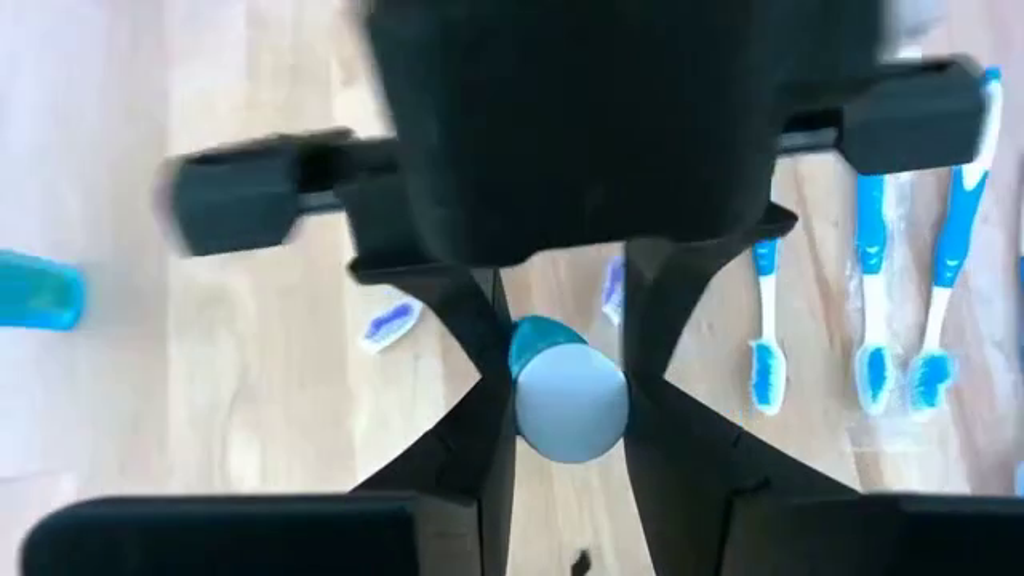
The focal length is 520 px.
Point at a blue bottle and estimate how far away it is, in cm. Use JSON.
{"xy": [40, 282], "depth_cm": 23.4}
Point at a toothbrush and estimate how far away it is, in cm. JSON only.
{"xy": [933, 367], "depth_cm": 23.3}
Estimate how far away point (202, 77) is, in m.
0.297
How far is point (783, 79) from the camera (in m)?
0.055
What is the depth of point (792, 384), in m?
0.240
